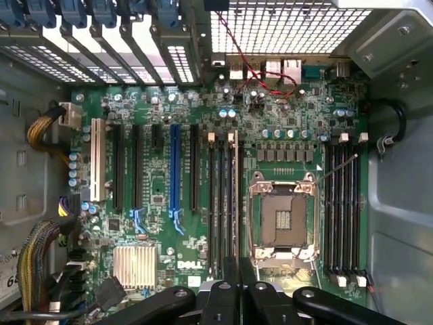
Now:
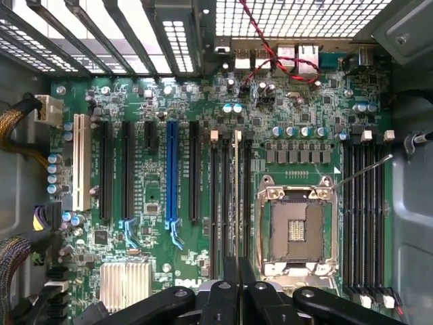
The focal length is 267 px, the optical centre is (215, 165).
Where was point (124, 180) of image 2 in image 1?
[134, 175]
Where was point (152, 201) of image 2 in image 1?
[158, 193]
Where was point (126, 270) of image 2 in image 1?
[135, 252]
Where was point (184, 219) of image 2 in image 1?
[185, 209]
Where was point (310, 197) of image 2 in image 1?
[295, 191]
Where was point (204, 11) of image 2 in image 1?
[202, 34]
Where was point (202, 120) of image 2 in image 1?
[201, 123]
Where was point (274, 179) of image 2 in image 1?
[264, 175]
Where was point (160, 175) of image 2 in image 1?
[164, 170]
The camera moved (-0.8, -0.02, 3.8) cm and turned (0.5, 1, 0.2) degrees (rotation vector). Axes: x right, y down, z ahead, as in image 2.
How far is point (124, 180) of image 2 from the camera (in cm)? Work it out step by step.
In image 1: (134, 175)
Lens distortion: small
Without the rotation = (134, 175) rotated by (-0.5, -1, -0.2) degrees = (129, 178)
Shift in x = 129 - 124 = 5 px, too small to triangulate
Depth ≈ 24.6 cm
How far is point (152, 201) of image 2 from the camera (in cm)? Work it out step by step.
In image 1: (158, 193)
Lens distortion: small
Without the rotation = (158, 193) rotated by (-0.5, -1, -0.2) degrees = (153, 196)
Shift in y = 196 - 201 = -5 px, too small to triangulate
Depth ≈ 24.8 cm
